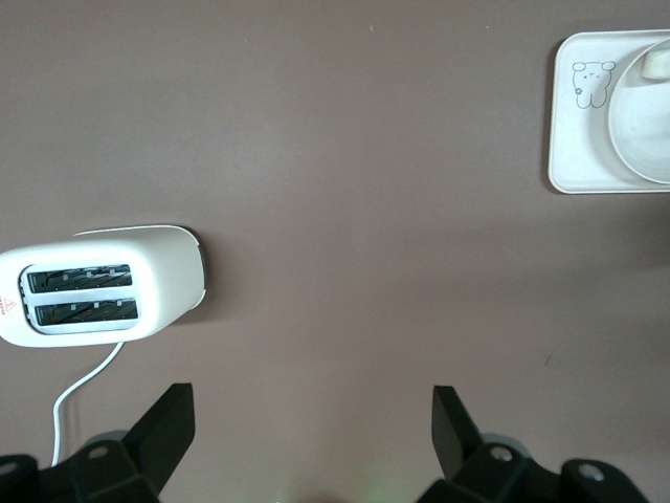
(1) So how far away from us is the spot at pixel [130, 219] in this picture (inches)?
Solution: 24.8 inches
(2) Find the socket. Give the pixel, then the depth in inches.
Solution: not found
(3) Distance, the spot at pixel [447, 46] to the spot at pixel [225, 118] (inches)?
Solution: 13.4 inches
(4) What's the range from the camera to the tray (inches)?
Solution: 23.3 inches
